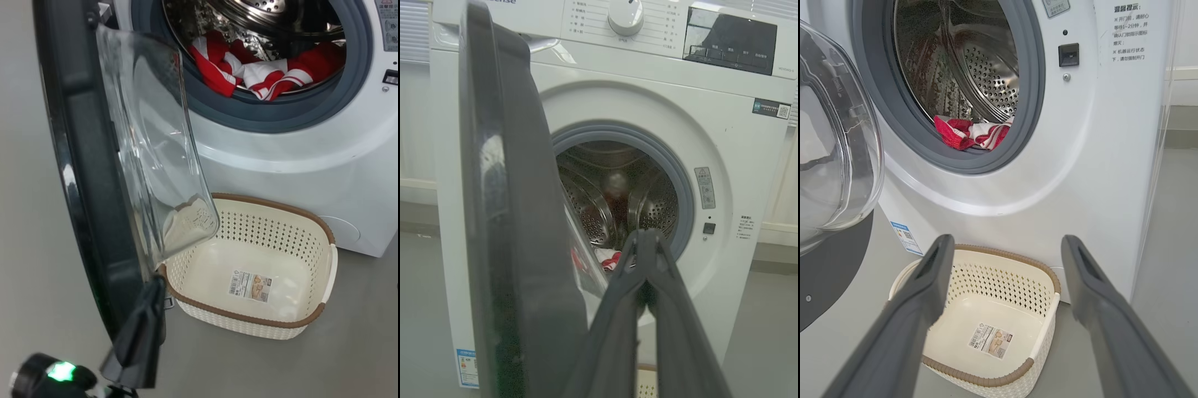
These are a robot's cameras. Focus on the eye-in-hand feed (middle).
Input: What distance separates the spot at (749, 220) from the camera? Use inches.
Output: 17.3 inches.
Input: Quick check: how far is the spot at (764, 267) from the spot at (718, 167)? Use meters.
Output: 0.974 meters.
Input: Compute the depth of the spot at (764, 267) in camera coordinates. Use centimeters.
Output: 114.4 centimeters.
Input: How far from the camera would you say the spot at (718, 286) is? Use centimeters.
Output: 48.4 centimeters.
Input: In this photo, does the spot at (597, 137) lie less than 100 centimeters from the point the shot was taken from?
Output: Yes.
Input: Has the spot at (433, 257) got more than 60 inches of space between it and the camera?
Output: No.
